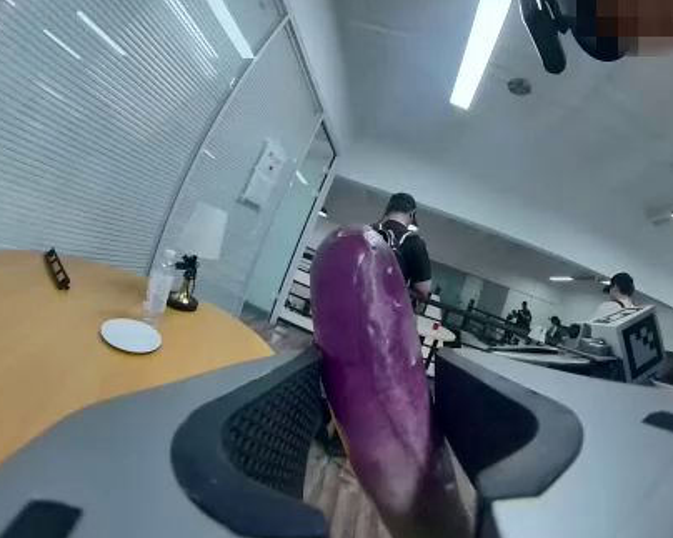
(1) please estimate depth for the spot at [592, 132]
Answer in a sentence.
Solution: The spot at [592, 132] is at a depth of 157 centimeters.
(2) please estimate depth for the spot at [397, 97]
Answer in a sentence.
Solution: The spot at [397, 97] is at a depth of 244 centimeters.
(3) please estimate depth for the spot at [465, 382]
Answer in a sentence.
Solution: The spot at [465, 382] is at a depth of 8 centimeters.
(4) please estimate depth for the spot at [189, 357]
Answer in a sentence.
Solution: The spot at [189, 357] is at a depth of 64 centimeters.
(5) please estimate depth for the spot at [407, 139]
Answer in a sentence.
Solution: The spot at [407, 139] is at a depth of 301 centimeters.
